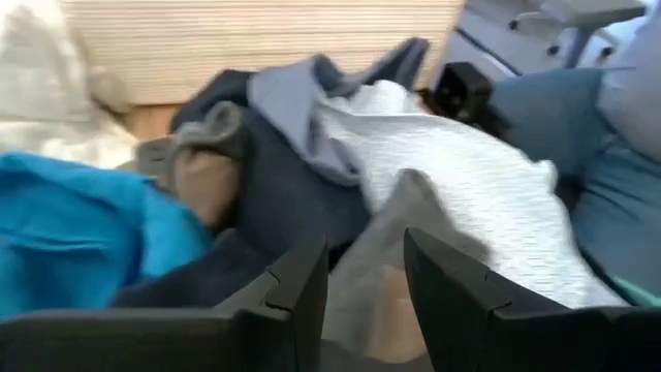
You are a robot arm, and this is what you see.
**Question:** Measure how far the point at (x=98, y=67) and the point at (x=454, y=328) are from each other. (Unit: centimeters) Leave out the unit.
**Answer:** 35

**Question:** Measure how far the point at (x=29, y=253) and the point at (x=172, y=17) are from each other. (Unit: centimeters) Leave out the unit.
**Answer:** 20

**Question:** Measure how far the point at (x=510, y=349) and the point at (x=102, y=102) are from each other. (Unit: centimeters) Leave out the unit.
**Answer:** 36

